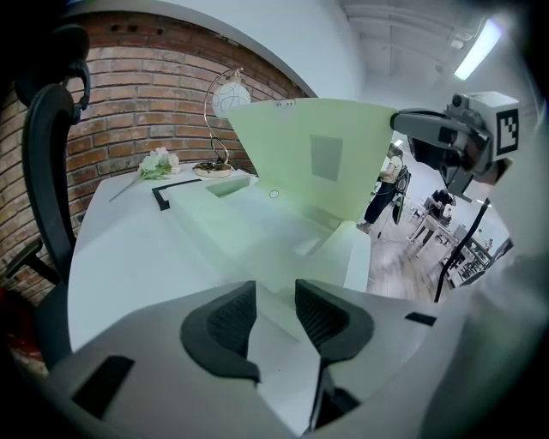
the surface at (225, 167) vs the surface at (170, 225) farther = the surface at (225, 167)
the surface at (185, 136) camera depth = 48.8cm
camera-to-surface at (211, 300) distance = 7.4cm
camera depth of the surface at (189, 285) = 13.3cm
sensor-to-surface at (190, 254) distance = 16.9cm
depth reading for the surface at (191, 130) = 49.4cm
